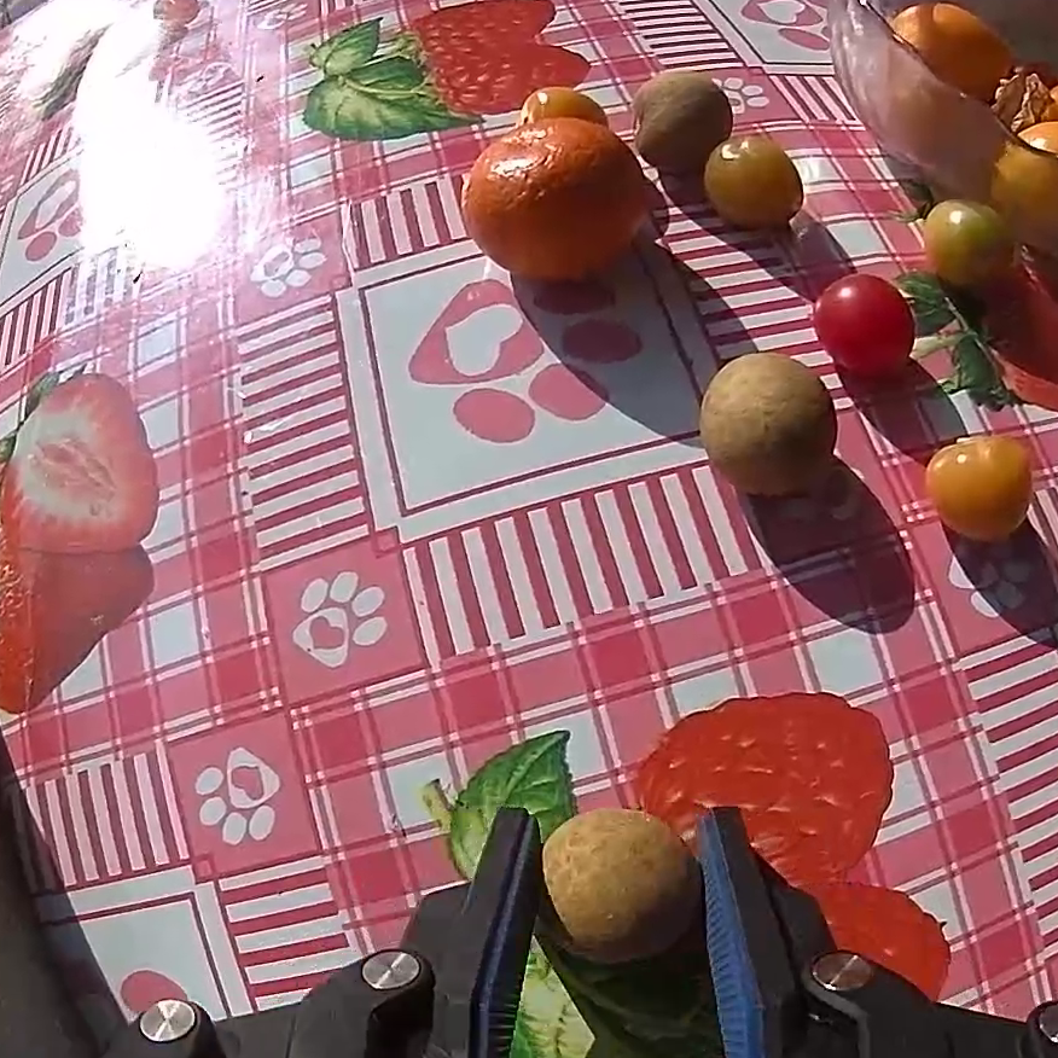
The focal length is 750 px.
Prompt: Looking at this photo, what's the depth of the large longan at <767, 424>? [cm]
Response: 12.1 cm

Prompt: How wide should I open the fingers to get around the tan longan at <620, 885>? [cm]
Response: 2.3 cm

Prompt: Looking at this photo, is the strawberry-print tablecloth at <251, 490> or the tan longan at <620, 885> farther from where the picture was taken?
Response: The strawberry-print tablecloth

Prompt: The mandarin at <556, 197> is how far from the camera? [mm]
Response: 126 mm

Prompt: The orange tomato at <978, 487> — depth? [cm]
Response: 12.6 cm

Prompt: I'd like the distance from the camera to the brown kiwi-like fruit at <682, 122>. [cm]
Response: 14.4 cm

